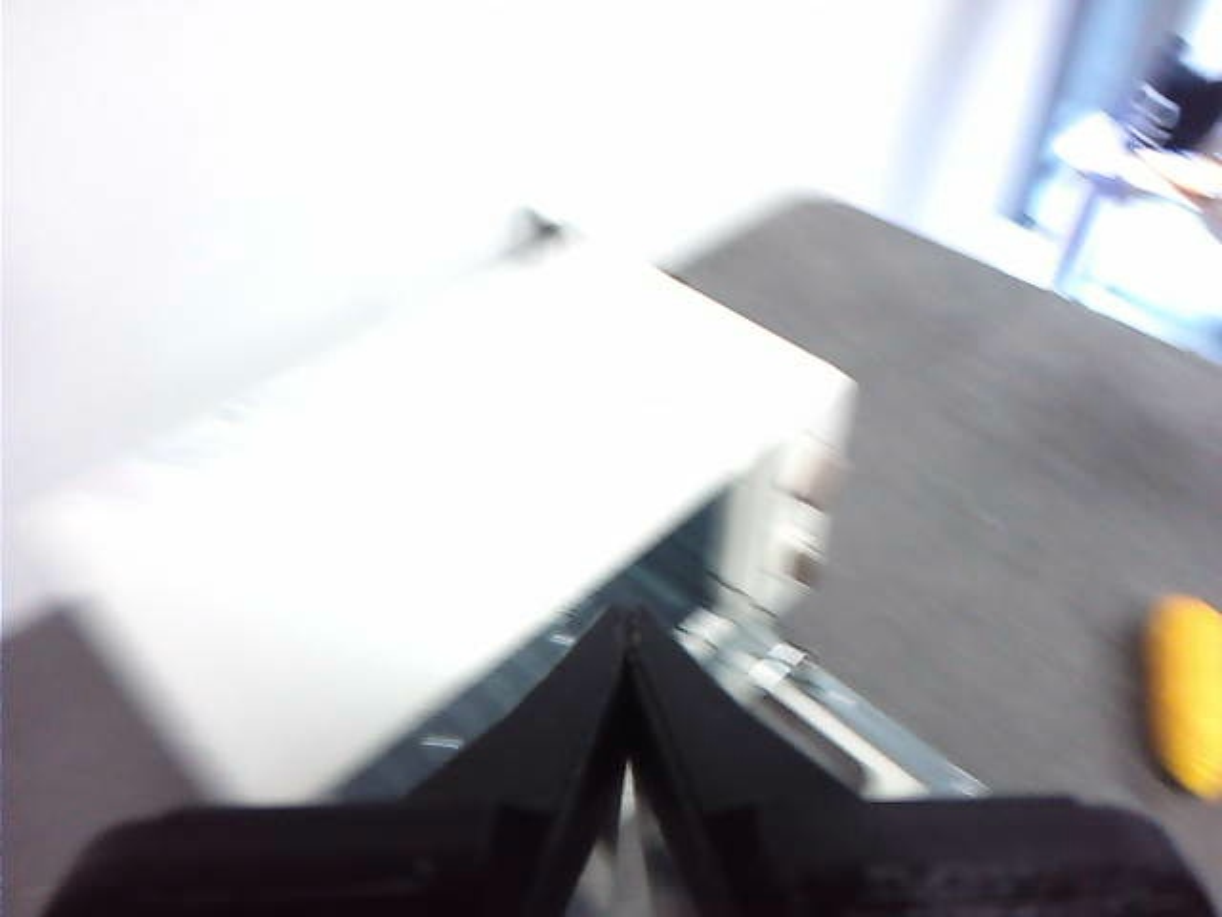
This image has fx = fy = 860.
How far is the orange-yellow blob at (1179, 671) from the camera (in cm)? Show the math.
Real size ≈ 12.8 cm
Opposite edges: (1179, 595), (1179, 788)
Size in the image = 788 - 595 = 193 px
Distance from the camera = focal length * real size / size in the image = 860 * 12.8 / 193 = 57.0 cm
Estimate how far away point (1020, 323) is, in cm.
85.7
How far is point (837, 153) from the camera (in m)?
1.070
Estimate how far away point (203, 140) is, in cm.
54.1
